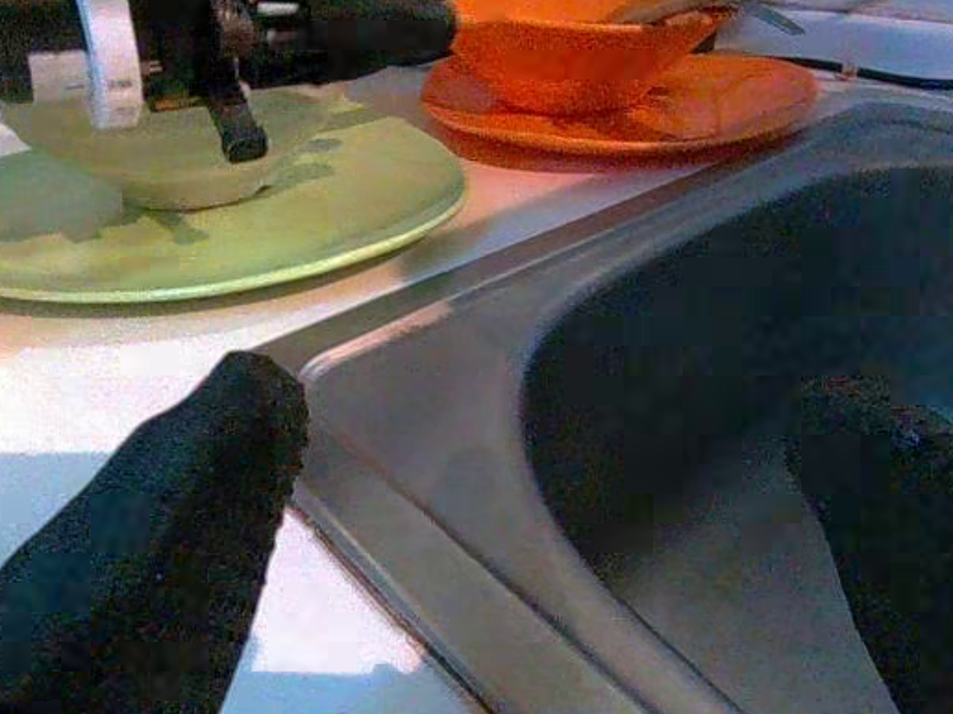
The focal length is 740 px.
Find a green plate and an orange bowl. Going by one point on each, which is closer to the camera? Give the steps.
Green plate: pixel (21, 226), depth ~ 29.8 cm
Orange bowl: pixel (535, 39), depth ~ 36.0 cm
Compare the depths: 29.8 < 36.0
Closer: green plate
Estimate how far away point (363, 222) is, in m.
0.29
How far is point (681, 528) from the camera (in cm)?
35.4
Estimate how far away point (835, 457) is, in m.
0.09
